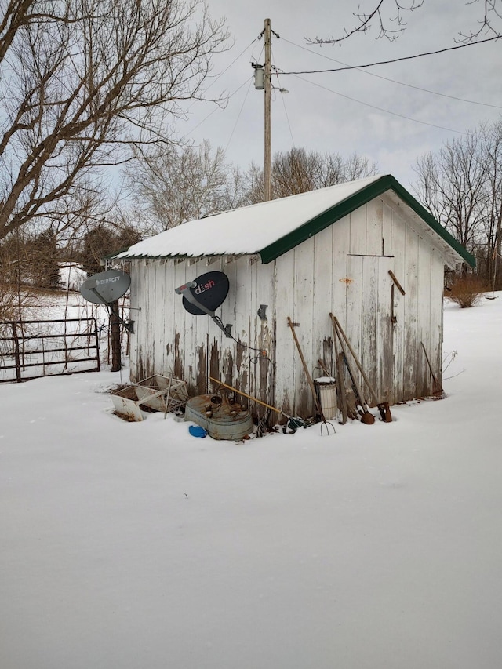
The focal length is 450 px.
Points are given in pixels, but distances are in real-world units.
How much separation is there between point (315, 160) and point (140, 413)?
2777 cm

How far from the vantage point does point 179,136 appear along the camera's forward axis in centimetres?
1243

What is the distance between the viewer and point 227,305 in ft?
20.9

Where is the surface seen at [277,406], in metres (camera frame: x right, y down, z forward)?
(0.34, 0.93, 5.82)

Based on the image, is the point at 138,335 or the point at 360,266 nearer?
the point at 360,266

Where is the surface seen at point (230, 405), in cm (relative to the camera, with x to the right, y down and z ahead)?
(-27, 95, 609)

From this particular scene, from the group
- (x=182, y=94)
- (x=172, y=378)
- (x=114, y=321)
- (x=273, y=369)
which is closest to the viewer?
(x=273, y=369)

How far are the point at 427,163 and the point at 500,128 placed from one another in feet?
15.9

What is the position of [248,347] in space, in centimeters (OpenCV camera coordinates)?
(-4, 17, 605)

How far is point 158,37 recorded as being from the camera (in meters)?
10.9

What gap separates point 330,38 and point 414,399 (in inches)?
211

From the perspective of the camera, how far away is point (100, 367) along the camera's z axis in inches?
407

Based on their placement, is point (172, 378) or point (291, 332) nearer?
point (291, 332)

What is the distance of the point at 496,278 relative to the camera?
1155 inches

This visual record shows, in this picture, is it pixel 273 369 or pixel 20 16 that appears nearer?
pixel 273 369

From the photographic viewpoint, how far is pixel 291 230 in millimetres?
5422

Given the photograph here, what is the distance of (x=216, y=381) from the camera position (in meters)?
6.32

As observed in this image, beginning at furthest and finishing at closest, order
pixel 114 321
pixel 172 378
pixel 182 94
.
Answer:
pixel 182 94 → pixel 114 321 → pixel 172 378

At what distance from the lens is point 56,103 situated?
35.8ft

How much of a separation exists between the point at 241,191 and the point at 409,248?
23.8 meters

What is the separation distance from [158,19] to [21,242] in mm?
6560

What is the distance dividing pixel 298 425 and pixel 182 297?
8.91 feet

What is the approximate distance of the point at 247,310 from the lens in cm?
606
